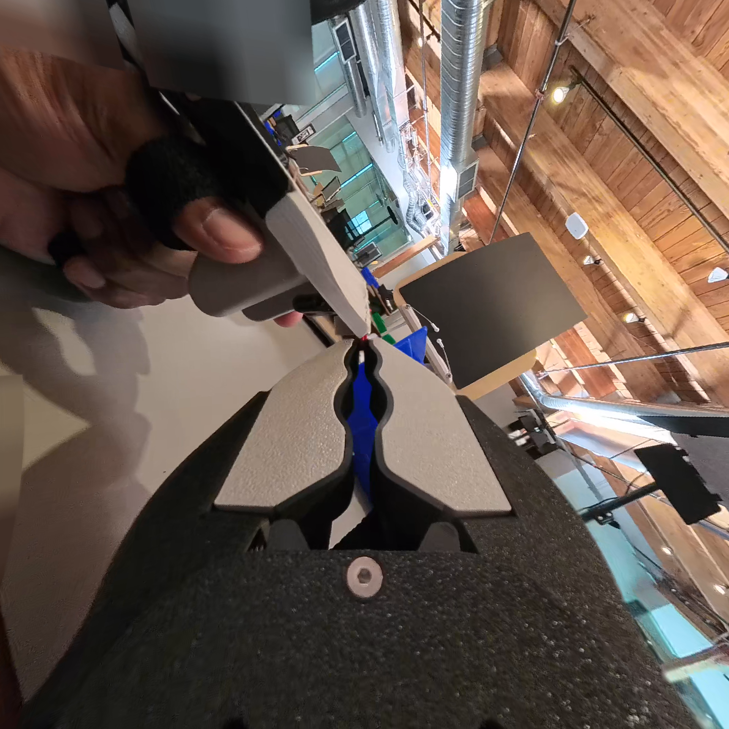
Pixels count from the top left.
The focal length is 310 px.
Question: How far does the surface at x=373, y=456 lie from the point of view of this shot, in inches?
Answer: 3.2 inches, roughly.

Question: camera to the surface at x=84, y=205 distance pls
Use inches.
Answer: Its depth is about 5.0 inches.

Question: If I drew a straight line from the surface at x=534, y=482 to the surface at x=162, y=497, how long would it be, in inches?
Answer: It's about 3.2 inches.

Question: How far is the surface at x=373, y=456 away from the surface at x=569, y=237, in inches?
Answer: Close to 204.7 inches.

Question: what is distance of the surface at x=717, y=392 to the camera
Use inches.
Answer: I'd estimate 111.9 inches.

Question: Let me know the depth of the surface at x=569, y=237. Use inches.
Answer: It's roughly 162.4 inches from the lens.

